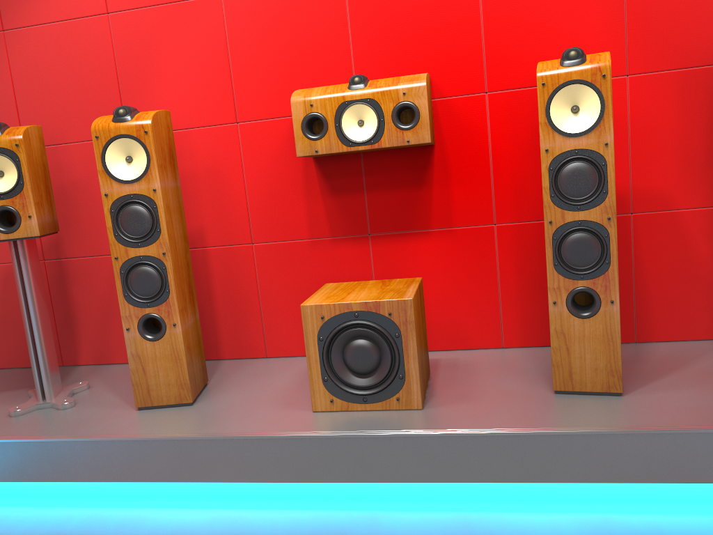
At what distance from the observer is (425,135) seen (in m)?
2.17

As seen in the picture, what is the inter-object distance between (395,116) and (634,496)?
4.67 feet

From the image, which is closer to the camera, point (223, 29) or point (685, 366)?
point (685, 366)

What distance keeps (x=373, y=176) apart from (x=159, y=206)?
2.75ft

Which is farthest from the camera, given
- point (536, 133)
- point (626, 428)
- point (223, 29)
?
point (223, 29)

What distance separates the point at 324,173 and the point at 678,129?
1.32m

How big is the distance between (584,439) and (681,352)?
79 cm

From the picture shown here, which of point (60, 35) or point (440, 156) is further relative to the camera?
point (60, 35)

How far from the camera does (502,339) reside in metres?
2.48

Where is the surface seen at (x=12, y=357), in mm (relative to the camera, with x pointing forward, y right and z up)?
(2921, -1629, -426)

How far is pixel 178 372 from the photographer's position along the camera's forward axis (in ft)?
7.10

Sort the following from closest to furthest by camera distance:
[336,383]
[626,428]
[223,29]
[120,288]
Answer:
[626,428], [336,383], [120,288], [223,29]

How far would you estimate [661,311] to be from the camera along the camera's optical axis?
7.69 feet

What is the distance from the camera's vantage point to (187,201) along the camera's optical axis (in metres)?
2.62

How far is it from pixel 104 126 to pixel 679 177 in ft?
6.66

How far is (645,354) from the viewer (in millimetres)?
2247

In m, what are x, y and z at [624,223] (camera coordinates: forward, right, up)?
(2.32, 1.00, 0.16)

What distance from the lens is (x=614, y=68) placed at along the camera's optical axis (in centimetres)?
223

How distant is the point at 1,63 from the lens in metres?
2.68

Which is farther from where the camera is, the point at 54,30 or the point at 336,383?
the point at 54,30

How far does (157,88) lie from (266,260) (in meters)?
0.84

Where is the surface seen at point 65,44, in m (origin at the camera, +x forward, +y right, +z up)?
(2.61, -1.23, 0.94)

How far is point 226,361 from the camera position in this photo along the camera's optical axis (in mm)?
2684
